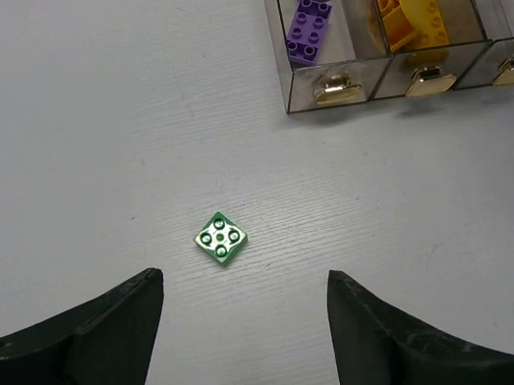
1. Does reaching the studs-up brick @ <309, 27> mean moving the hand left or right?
right
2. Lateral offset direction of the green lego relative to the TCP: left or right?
left
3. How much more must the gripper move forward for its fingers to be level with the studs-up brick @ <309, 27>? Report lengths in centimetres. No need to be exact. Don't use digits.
twenty-nine centimetres
